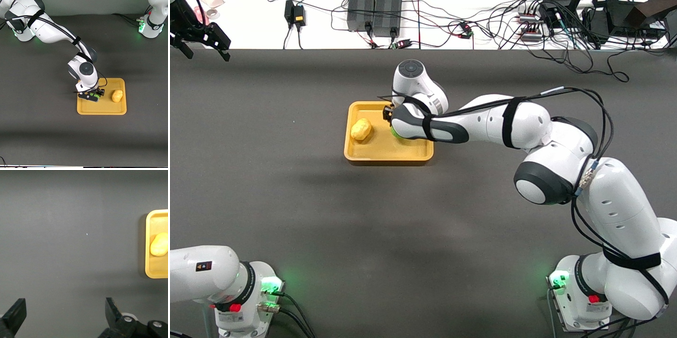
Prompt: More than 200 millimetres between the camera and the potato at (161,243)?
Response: yep

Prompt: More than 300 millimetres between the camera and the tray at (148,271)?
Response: yep

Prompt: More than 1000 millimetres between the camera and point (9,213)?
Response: nope

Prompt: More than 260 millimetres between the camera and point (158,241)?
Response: yep

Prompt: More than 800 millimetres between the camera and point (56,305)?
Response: nope

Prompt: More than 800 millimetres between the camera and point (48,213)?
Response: nope

